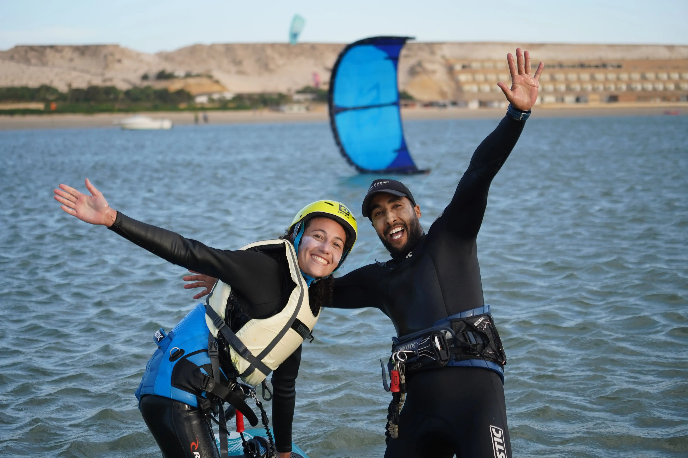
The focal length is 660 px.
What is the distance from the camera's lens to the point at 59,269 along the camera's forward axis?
870cm

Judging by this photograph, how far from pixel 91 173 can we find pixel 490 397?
71.1ft

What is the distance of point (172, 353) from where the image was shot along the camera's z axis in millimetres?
2996

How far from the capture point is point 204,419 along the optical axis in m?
2.99

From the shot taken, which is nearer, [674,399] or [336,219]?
[336,219]

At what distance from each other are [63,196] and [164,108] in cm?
7857

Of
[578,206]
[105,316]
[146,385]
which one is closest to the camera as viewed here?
[146,385]

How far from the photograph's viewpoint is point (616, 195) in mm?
14133

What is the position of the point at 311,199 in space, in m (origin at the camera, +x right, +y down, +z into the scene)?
(-0.76, -0.68, 15.30)

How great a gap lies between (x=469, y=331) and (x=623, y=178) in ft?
51.3

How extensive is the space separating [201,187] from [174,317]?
11.8 meters

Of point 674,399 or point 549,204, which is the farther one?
point 549,204

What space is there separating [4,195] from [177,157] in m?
14.3

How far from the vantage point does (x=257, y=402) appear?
125 inches

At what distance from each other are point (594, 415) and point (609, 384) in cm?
55

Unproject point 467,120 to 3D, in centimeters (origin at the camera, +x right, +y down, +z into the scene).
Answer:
(1405, -1230, 7556)

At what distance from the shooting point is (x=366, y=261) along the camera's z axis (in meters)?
8.63

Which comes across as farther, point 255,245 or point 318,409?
point 318,409

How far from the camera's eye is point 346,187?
17.5m

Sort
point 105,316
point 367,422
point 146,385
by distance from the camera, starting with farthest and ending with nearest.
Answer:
point 105,316, point 367,422, point 146,385

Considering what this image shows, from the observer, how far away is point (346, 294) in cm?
340

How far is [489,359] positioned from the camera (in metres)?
3.04

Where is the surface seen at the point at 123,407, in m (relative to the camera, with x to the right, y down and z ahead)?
(-1.56, 1.27, 4.71)
